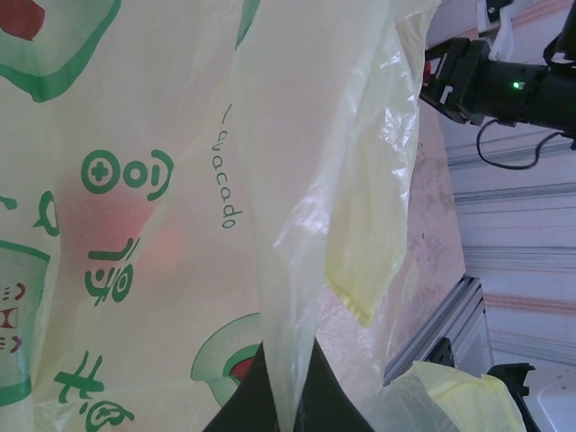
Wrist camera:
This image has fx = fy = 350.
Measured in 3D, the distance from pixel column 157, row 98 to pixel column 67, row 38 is 65 millimetres.
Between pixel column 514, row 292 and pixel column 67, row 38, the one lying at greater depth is pixel column 514, row 292.
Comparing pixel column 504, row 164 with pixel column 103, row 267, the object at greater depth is pixel column 504, row 164.
